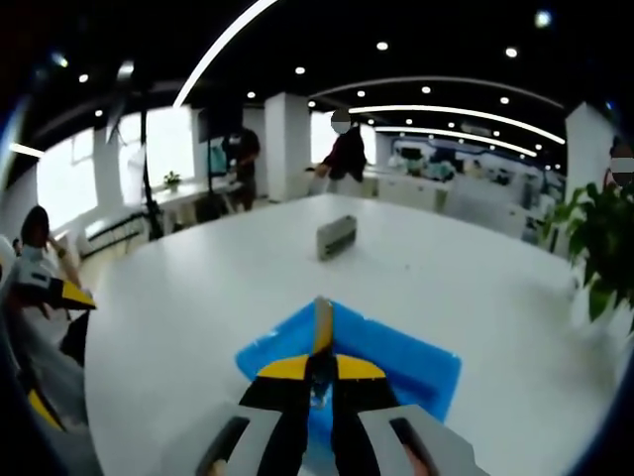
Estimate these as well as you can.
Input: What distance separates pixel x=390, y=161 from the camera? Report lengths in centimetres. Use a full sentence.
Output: The estimated depth of pixel x=390, y=161 from the camera is 496.7 centimetres.
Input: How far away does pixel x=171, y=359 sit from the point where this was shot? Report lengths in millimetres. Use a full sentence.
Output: Measured from the camera, pixel x=171, y=359 is 189 millimetres away.
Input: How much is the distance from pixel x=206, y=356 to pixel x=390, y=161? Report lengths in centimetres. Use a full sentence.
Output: The vector from pixel x=206, y=356 to pixel x=390, y=161 has a length of 574.5 centimetres.
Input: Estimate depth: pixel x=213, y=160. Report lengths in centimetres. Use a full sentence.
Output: Measured from the camera, pixel x=213, y=160 is 158.5 centimetres away.
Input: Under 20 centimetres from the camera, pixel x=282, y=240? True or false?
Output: False.
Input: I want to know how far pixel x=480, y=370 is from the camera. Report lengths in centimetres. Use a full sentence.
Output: Measured from the camera, pixel x=480, y=370 is 16.9 centimetres away.
